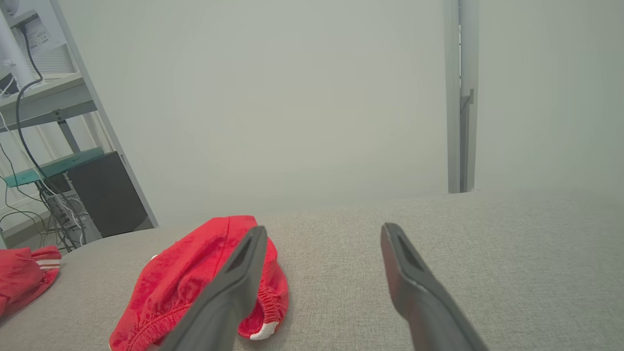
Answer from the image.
Give me the depth of the spot at pixel column 519, row 61.
=> 25.2 in
I want to know how far the spot at pixel column 171, row 201 is from the spot at pixel column 418, row 20.
=> 34.0 in
Which is nearer to the camera, would you say: the spot at pixel column 510, row 55 or the spot at pixel column 89, row 334?
=> The spot at pixel column 89, row 334
Camera-wise, the spot at pixel column 407, row 167 or the spot at pixel column 418, row 20, which is closer?
=> The spot at pixel column 418, row 20
Distance between the spot at pixel column 243, row 253 and the spot at pixel column 519, row 61 please
=> 30.9 in
which of the spot at pixel column 243, row 253 and the spot at pixel column 171, row 201 does the camera see from farther away
=> The spot at pixel column 171, row 201
From the spot at pixel column 407, row 167, how far is the spot at pixel column 510, row 55?
=> 13.1 in
